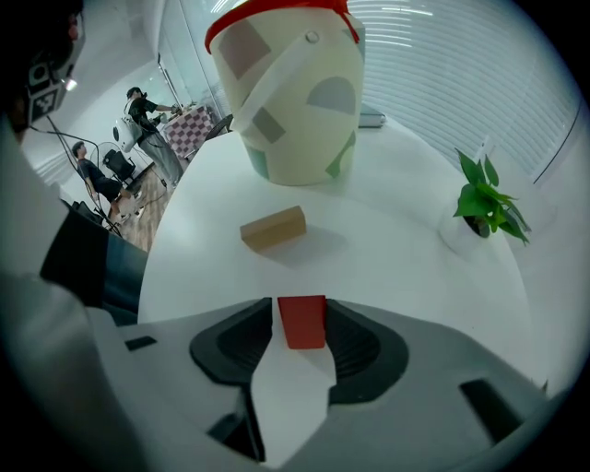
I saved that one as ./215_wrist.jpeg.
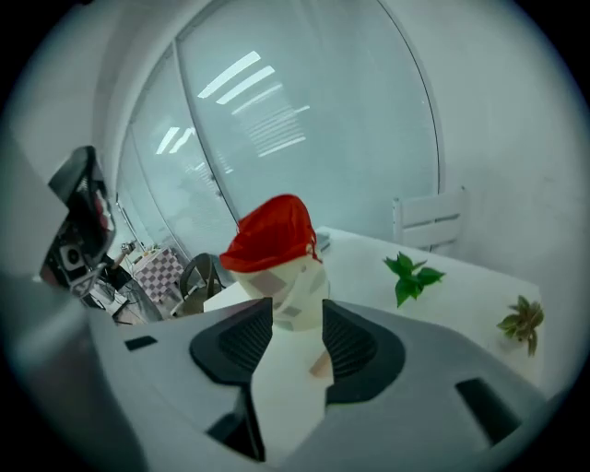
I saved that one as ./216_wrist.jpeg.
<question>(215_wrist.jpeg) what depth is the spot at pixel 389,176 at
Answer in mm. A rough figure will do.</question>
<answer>It's 179 millimeters away.</answer>
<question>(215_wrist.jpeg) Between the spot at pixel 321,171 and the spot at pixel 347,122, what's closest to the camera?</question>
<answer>Should be the spot at pixel 347,122.</answer>
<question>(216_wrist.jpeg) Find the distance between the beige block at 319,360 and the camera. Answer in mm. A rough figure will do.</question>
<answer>Maybe 174 millimeters.</answer>
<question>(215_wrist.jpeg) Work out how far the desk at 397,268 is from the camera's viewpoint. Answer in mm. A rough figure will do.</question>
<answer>That's 116 millimeters.</answer>
